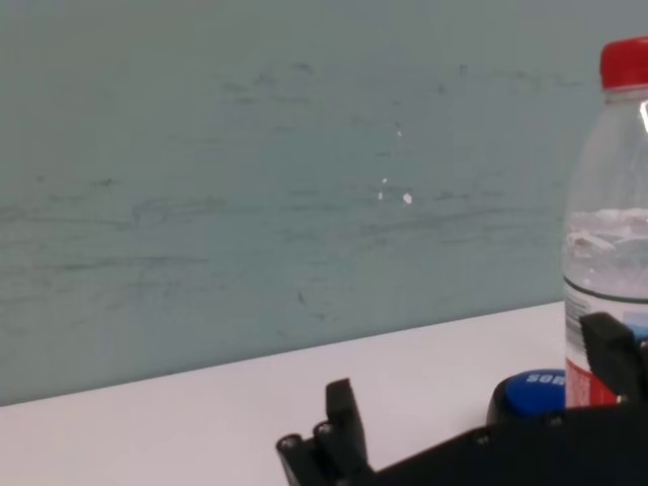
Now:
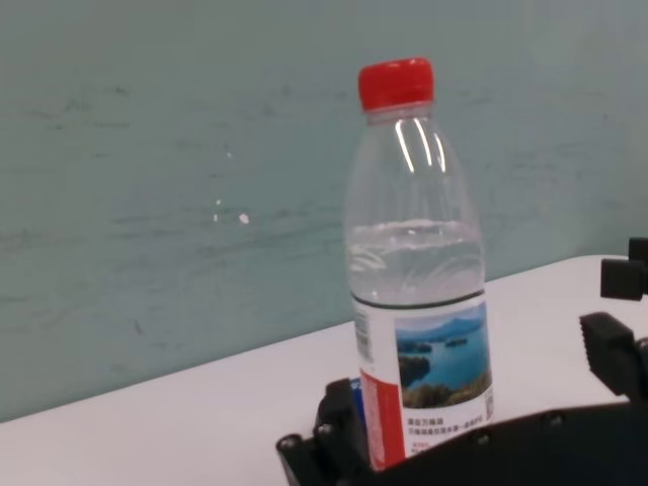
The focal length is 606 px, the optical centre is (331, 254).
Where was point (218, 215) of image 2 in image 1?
[383, 193]
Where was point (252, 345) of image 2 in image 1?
[404, 325]
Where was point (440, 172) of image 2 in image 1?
out of view
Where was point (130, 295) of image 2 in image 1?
[296, 266]
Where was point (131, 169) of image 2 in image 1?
[306, 145]
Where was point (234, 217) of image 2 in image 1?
[398, 196]
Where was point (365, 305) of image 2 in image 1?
[586, 294]
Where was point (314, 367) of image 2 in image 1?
[471, 353]
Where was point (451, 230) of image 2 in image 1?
out of view
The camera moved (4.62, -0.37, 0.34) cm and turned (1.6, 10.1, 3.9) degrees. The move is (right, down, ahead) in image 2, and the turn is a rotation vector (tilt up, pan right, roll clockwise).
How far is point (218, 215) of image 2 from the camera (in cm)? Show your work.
Match in image 1: (383, 193)
Lens distortion: small
With the camera's turn undone = (383, 193) rotated by (-1.6, -10.1, -3.9) degrees = (272, 210)
Disparity in x = 272 - 218 = 54 px
Pixels from centre = 272 - 331 = -59 px
Depth = (focal length * move right - pixels from centre * move ahead) / disparity = (606 * 4.62 - (-59) * 0.34) / 54 = (2799.72 - (-20.06)) / 54 = 2819.78 / 54 = 52.2 cm
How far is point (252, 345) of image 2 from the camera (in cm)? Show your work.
Match in image 1: (404, 325)
Lens distortion: small
With the camera's turn undone = (404, 325) rotated by (-1.6, -10.1, -3.9) degrees = (302, 340)
Disparity in x = 302 - 252 = 50 px
Pixels from centre = 302 - 331 = -29 px
Depth = (focal length * move right - pixels from centre * move ahead) / disparity = (606 * 4.62 - (-29) * 0.34) / 50 = (2799.72 - (-9.86)) / 50 = 2809.58 / 50 = 56.2 cm
